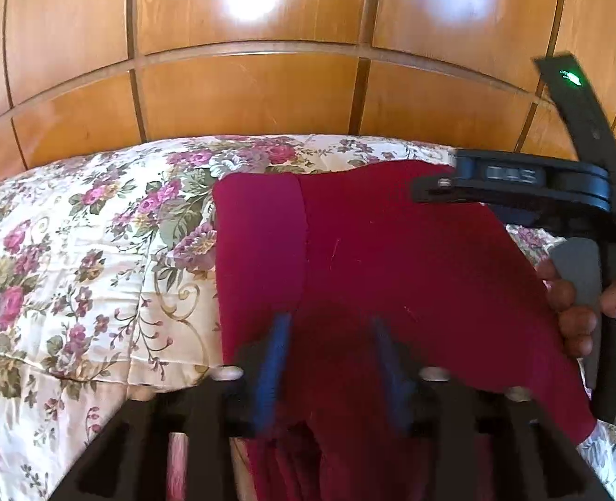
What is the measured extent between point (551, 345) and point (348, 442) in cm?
12.5

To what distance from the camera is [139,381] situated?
0.152 metres

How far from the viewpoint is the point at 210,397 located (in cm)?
6.7

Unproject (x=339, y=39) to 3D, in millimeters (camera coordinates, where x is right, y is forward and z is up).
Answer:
(42, 359, 328)

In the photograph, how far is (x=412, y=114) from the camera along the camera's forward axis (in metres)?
0.452

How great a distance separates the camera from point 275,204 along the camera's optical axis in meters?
0.174

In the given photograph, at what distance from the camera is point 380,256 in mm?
146

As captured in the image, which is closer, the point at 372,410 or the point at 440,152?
the point at 372,410

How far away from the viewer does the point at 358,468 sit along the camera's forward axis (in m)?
0.083

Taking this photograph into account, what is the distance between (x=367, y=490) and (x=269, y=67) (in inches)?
19.52

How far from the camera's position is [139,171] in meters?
0.317

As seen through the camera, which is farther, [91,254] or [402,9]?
[402,9]

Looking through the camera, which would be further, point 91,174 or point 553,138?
point 553,138

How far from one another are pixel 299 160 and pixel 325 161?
32 millimetres

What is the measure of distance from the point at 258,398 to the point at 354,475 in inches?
2.08

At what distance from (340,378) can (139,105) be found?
52.3 cm

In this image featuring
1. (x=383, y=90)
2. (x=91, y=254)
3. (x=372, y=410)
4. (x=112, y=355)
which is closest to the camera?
(x=372, y=410)

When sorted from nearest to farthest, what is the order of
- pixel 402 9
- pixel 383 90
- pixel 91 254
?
pixel 91 254, pixel 402 9, pixel 383 90

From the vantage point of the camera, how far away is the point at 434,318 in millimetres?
126

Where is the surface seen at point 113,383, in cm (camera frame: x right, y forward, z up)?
(-13.4, 14.7, -8.8)

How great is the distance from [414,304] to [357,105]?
41.4 cm

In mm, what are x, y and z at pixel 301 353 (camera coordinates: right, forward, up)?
(-3, 115, -43)

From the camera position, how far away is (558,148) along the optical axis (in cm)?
48.2
